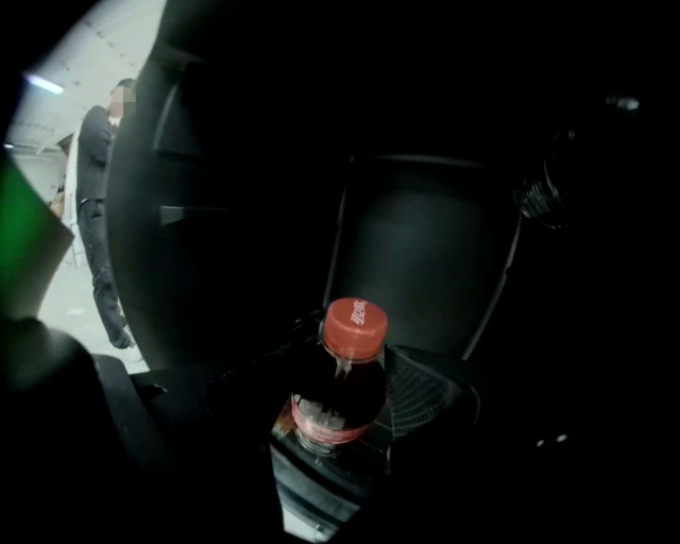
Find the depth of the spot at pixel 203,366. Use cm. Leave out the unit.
15.2
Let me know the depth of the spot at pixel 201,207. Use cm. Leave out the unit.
12.1
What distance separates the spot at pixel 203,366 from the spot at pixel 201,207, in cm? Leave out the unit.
19.6
